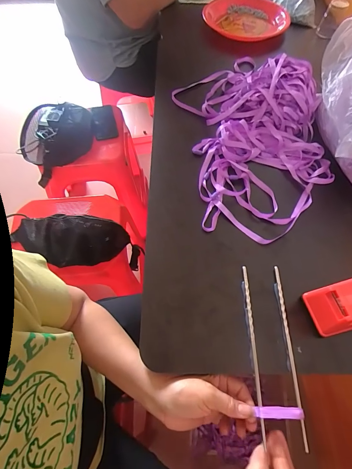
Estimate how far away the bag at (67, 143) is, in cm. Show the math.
Edges: (30, 163), (110, 106)
True size ≈ 33.3 cm
Size in pixels = √((110 - 30)² + (163 - 106)²) = 98 px
Focal length ≈ 270 px
Depth = focal length · true size / size in pixels = 270 · 33.3 / 98 = 91.7 cm
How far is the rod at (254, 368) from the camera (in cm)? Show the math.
Edges: (243, 266), (264, 448)
True size ≈ 24.7 cm
Size in pixels = √((264 - 243)² + (448 - 266)²) = 183 px
Depth = focal length · true size / size in pixels = 270 · 24.7 / 183 = 36.4 cm
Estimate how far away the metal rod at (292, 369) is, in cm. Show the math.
Edges: (273, 267), (308, 453)
True size ≈ 25.6 cm
Size in pixels = √((308 - 273)² + (453 - 267)²) = 189 px
Depth = focal length · true size / size in pixels = 270 · 25.6 / 189 = 36.6 cm
